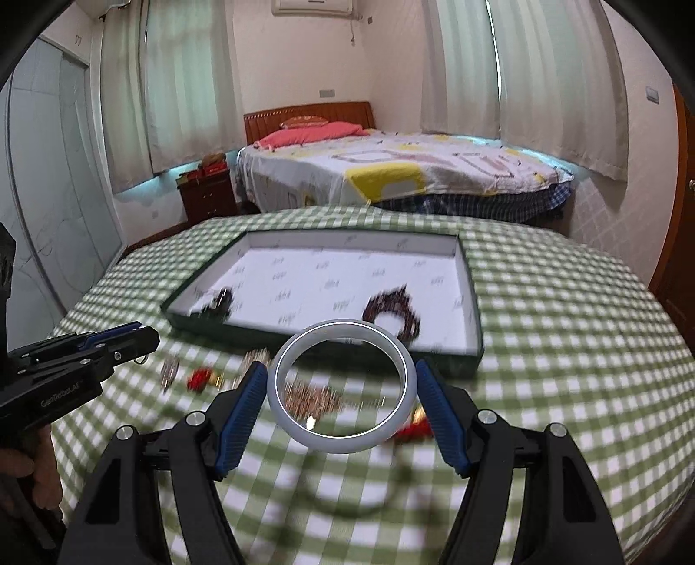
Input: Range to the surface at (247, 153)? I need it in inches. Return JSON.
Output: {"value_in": 69.1}
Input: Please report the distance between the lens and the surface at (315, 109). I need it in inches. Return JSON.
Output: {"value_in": 86.0}
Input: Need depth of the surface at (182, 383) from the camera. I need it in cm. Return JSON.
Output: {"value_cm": 21.4}
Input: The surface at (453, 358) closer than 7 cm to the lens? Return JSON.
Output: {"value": false}
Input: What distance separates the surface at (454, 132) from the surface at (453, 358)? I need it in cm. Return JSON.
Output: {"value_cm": 202.8}
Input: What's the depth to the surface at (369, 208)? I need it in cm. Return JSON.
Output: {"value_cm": 56.6}
